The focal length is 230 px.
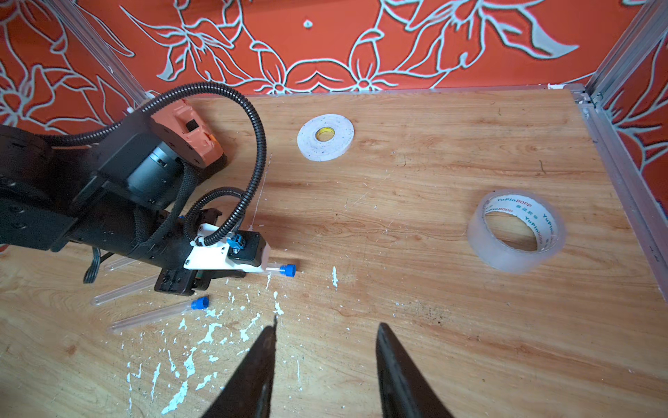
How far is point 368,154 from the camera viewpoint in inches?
18.22

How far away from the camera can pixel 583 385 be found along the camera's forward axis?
0.787ft

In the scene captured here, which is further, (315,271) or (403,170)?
(403,170)

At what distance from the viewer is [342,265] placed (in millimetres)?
351

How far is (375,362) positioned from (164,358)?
29.0cm

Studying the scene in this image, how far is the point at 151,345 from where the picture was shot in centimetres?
34.0

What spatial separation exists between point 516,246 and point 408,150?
0.735ft

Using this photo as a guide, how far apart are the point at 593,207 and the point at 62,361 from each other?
0.805 meters

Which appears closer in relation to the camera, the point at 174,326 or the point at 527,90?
the point at 174,326

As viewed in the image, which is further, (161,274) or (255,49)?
(255,49)

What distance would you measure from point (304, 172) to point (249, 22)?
39.1 cm

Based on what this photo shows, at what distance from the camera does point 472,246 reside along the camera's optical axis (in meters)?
0.328

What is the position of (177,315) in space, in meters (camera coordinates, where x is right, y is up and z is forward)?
(-0.228, -0.158, 0.357)

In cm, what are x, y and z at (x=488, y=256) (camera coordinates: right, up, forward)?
(21.2, -6.5, 30.6)

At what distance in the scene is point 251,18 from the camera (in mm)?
557

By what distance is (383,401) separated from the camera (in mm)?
95

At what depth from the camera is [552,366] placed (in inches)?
9.92

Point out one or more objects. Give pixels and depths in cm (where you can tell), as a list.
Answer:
- flat white tape roll (325, 135): 50.8 cm
- clear tape roll (517, 231)
